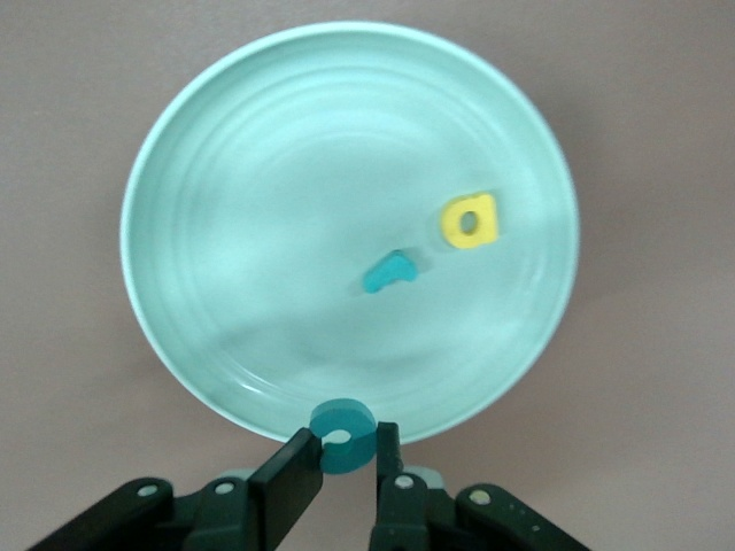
**Question:** The spot at pixel (38, 125) and the spot at pixel (280, 467): which one is nearer to the camera?
**Answer:** The spot at pixel (280, 467).

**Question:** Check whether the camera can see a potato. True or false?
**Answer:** False.

**Question:** Say the depth of the green plate located at (231, 172). Report lengths in millimeters.
**Answer:** 195 mm.

**Question:** If you stretched a string from the spot at pixel (360, 382) straight to the spot at pixel (248, 515), how long would it be? Report lengths in millimeters.
**Answer:** 139 mm.

